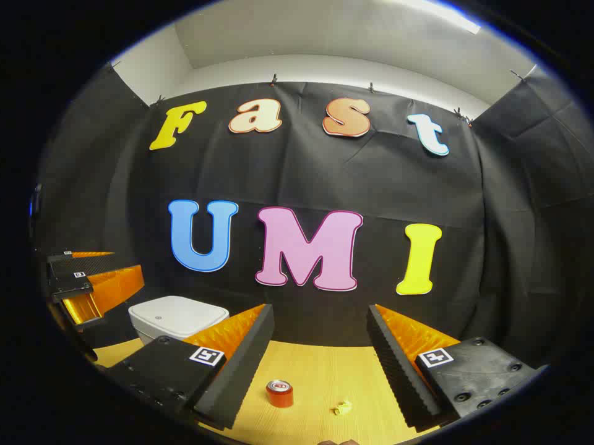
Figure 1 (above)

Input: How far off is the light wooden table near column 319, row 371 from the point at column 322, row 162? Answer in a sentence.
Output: As the crow flies, the point at column 322, row 162 to the light wooden table near column 319, row 371 is 79.4 cm.
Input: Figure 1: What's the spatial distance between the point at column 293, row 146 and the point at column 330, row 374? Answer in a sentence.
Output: The actual distance between the point at column 293, row 146 and the point at column 330, row 374 is close to 88.3 cm.
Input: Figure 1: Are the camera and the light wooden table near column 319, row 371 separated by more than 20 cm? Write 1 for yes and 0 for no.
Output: 1
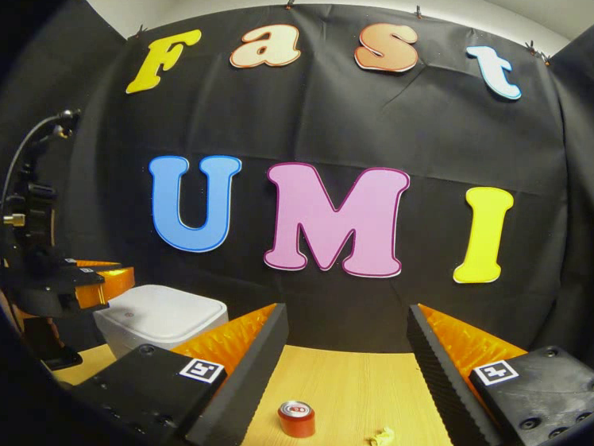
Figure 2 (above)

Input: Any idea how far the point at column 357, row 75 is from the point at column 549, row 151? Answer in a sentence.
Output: Between the point at column 357, row 75 and the point at column 549, row 151, the distance is 64.8 cm.
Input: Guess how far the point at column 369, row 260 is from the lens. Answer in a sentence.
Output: The point at column 369, row 260 has a depth from the camera of 55.7 cm.
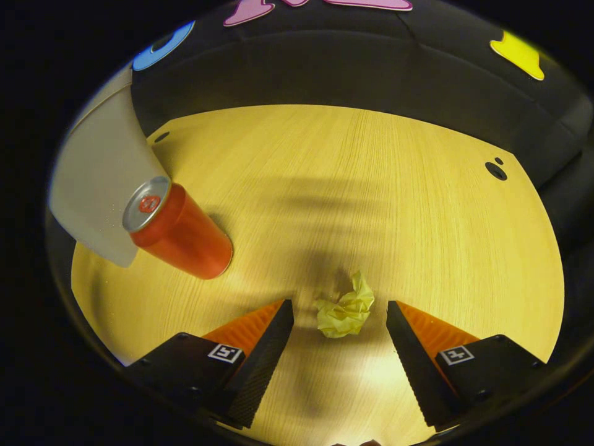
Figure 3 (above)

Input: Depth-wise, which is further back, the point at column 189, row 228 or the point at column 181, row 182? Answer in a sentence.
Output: Comparing the point at column 189, row 228 with the point at column 181, row 182, the object at greater depth is the point at column 181, row 182.
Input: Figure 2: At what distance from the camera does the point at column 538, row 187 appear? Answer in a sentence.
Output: The point at column 538, row 187 sits 46.2 cm from the camera.
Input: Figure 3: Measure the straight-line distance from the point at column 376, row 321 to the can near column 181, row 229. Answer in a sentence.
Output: Measured point to point, the point at column 376, row 321 and the can near column 181, row 229 are 17.0 cm apart.
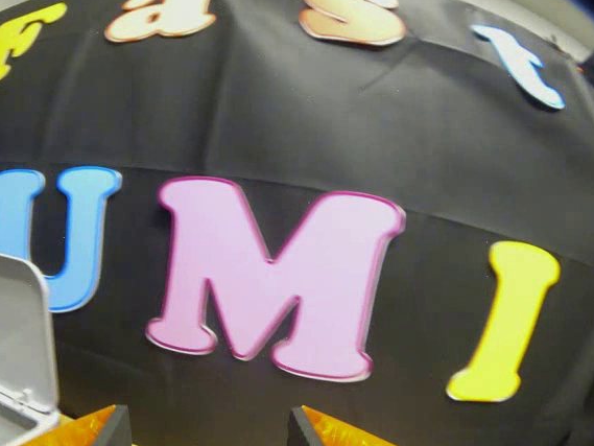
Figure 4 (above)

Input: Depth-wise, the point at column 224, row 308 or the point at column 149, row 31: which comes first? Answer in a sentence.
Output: Weighing the point at column 224, row 308 against the point at column 149, row 31 for camera distance, the nearer is the point at column 224, row 308.
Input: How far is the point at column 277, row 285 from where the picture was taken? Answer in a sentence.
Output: As far as I can tell, the point at column 277, row 285 is 41.6 cm from the camera.
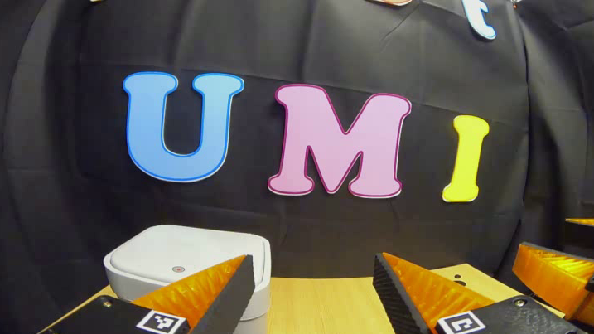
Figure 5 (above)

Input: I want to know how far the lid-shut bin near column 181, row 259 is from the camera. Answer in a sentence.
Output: The lid-shut bin near column 181, row 259 sits 29.8 cm from the camera.
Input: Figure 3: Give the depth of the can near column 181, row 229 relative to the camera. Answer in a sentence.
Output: Measured from the camera, the can near column 181, row 229 is 12.1 cm away.
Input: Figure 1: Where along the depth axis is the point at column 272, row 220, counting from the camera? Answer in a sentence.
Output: As far as I can tell, the point at column 272, row 220 is 61.2 cm from the camera.
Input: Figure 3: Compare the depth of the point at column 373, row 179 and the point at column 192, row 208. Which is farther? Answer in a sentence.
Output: Between the point at column 373, row 179 and the point at column 192, row 208, the object deeper in the scene is the point at column 373, row 179.
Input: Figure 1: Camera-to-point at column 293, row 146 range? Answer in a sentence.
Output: The camera is separated from the point at column 293, row 146 by 65.3 cm.
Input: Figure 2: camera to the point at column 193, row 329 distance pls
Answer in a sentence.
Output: In camera coordinates, the point at column 193, row 329 has a depth of 29.9 cm.
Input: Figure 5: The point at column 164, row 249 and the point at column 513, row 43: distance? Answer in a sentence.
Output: The vector from the point at column 164, row 249 to the point at column 513, row 43 has a length of 118.0 cm.
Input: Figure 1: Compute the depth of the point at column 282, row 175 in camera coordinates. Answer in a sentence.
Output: From the lens, the point at column 282, row 175 is about 63.8 cm away.
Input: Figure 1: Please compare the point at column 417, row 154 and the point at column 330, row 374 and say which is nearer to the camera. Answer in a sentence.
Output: Of the point at column 417, row 154 and the point at column 330, row 374, the one in front from the camera's view is the point at column 330, row 374.
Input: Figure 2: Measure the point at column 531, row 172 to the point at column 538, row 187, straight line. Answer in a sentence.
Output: In the real scene, the point at column 531, row 172 and the point at column 538, row 187 are separated by 5.8 cm, point to point.
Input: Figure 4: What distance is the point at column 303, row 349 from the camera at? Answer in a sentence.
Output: In camera coordinates, the point at column 303, row 349 has a depth of 41.2 cm.
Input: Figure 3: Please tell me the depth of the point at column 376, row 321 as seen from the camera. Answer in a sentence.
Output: The distance from the camera to the point at column 376, row 321 is 13.5 cm.
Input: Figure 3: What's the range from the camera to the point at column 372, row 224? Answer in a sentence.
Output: The camera depth at the point at column 372, row 224 is 18.6 cm.
